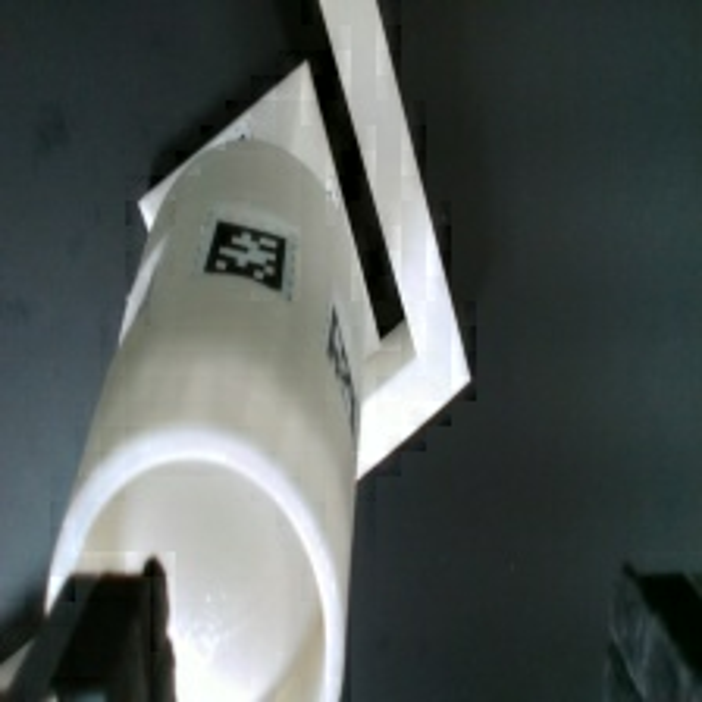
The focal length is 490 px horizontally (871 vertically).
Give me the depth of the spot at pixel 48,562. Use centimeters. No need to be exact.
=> around 27 cm
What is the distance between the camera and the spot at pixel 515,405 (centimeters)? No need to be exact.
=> around 27 cm
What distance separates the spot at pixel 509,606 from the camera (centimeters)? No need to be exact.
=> around 30 cm
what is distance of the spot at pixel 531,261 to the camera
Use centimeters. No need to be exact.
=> around 26 cm
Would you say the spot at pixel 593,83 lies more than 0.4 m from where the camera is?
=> no
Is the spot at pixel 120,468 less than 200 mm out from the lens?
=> yes
